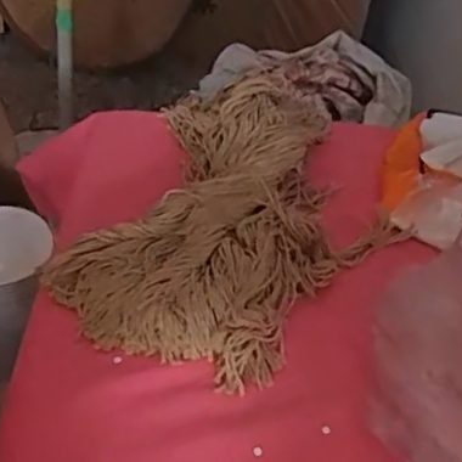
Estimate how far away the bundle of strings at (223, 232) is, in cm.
56.3
